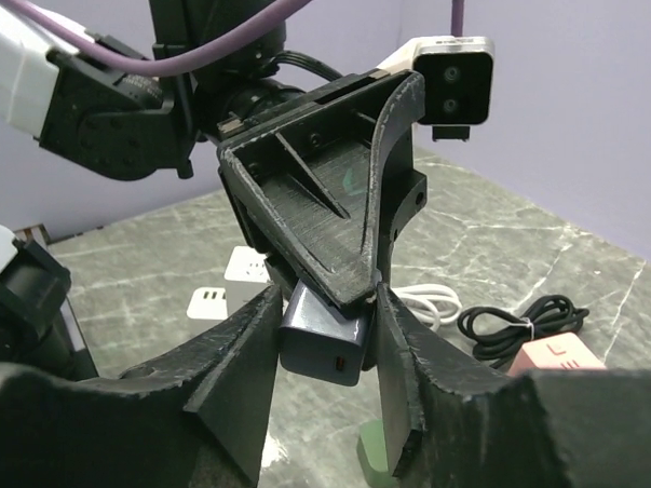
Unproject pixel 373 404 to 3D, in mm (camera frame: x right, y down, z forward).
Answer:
(48, 162, 426)

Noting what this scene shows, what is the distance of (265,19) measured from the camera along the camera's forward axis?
0.592 ft

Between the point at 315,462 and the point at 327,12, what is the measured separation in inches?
28.25

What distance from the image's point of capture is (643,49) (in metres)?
0.541

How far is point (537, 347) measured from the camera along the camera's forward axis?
0.374 metres

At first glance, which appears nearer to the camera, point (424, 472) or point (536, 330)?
point (424, 472)

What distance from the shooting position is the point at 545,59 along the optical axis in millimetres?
648

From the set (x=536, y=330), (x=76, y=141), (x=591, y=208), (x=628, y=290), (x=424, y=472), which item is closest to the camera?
(x=424, y=472)

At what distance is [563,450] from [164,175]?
0.765 meters

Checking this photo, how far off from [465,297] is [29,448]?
0.557 meters

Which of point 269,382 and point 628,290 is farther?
point 628,290

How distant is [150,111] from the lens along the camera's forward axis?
0.235 m

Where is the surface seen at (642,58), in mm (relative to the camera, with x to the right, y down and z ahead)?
(424, -248, 546)

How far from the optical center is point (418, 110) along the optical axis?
209 millimetres

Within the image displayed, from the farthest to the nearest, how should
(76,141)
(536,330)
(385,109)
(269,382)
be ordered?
(536,330)
(76,141)
(385,109)
(269,382)

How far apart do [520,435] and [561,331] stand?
0.534m

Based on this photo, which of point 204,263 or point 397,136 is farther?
point 204,263

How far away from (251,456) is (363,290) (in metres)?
0.056

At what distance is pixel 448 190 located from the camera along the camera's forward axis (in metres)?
0.768

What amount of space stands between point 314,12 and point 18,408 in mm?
819

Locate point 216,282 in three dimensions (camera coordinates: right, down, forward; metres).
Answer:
(-0.142, 0.050, 0.562)

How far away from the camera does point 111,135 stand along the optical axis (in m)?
0.245

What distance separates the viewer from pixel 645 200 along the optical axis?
60.0cm
